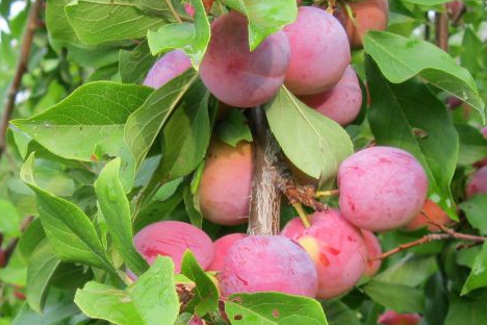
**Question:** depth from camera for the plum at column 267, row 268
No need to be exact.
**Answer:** The plum at column 267, row 268 has a depth from the camera of 53 cm.

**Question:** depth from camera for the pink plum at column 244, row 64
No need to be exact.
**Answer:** The pink plum at column 244, row 64 has a depth from the camera of 56 cm.

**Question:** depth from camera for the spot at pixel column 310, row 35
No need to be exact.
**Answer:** The spot at pixel column 310, row 35 has a depth from the camera of 58 cm.

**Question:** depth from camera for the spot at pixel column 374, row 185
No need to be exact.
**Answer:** The spot at pixel column 374, row 185 has a depth from the camera of 58 cm.

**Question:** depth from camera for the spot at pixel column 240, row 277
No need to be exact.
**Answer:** The spot at pixel column 240, row 277 has a depth from the camera of 53 cm.

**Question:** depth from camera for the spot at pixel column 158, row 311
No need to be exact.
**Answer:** The spot at pixel column 158, row 311 has a depth from the camera of 47 cm.

